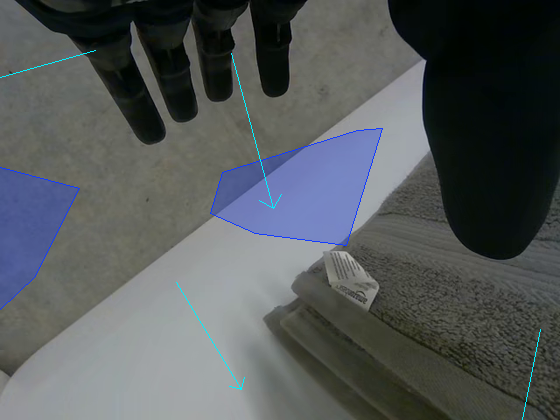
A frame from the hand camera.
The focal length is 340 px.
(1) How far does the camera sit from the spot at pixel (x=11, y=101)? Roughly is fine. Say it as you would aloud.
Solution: Fifty-three centimetres.
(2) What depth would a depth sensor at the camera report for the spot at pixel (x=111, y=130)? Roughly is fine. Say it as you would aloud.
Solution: Fifty-nine centimetres.
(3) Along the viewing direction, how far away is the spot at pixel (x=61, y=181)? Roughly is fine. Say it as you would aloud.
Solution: Fifty-seven centimetres.
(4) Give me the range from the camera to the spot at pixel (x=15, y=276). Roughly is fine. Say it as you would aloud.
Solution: Fifty-seven centimetres.
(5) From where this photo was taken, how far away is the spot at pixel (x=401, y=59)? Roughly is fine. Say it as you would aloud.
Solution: Eighty centimetres.
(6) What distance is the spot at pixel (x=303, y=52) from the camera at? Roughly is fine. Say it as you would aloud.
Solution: Seventy centimetres.
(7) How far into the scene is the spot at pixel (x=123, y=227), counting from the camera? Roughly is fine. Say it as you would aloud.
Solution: Sixty-two centimetres.
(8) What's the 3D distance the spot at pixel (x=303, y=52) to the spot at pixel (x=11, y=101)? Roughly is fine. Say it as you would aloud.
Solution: Fifty-two centimetres.
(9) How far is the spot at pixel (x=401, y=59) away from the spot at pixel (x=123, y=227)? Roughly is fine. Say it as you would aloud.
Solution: Seventy-one centimetres.
